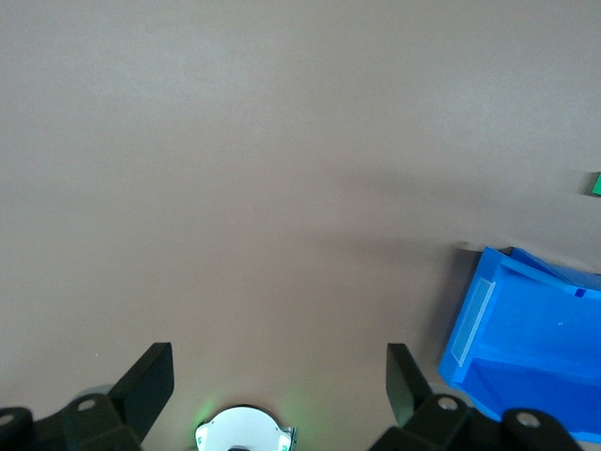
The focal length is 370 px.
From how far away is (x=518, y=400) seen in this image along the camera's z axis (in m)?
0.584

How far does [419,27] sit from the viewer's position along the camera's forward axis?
19.74 inches

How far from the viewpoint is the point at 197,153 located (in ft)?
1.792

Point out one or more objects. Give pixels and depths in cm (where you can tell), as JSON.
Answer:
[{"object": "green cube", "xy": [594, 183]}, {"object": "bin", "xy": [526, 329], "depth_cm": 64.0}]

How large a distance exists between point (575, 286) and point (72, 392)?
83.5 cm

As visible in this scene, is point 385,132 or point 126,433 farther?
point 385,132

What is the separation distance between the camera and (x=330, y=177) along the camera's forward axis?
55.8 cm

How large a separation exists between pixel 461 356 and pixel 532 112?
390 millimetres

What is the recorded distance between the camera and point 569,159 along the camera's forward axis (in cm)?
55.7

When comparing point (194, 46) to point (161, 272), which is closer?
point (194, 46)

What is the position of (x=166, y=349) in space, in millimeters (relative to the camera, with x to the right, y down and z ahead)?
(-55, 48, 146)

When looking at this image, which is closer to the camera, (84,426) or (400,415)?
(84,426)

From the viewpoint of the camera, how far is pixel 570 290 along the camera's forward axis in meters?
0.473

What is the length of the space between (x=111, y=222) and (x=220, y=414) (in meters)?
0.395

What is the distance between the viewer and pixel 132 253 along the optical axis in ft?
1.934

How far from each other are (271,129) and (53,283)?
44.6 cm

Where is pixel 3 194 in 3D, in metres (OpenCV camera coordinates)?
(-0.468, -0.054, 0.563)

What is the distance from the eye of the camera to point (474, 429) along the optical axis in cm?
10.0
